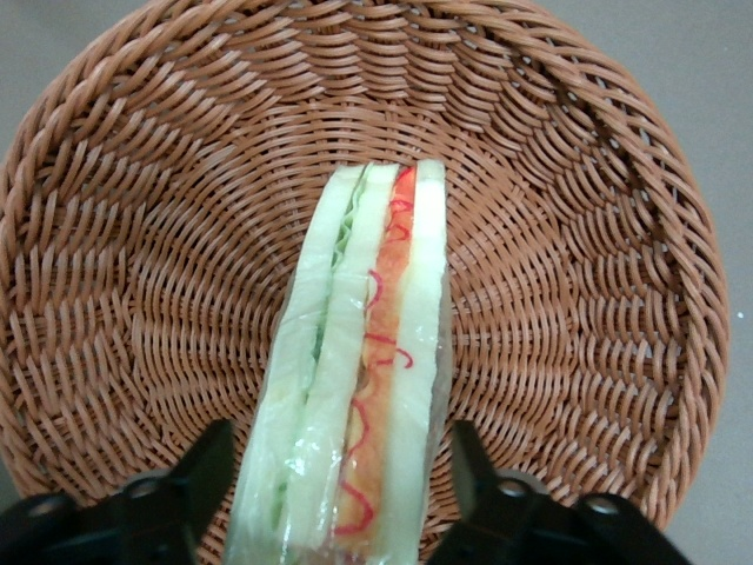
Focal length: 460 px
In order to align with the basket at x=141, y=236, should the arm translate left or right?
Left, as far as I can tell.
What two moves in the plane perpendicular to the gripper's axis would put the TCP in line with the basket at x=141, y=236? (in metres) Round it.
Go 0.10 metres to the left and 0.07 metres up.
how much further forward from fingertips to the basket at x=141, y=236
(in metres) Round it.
Around 0.06 metres to go.
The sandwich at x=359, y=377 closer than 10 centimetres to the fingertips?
Yes.
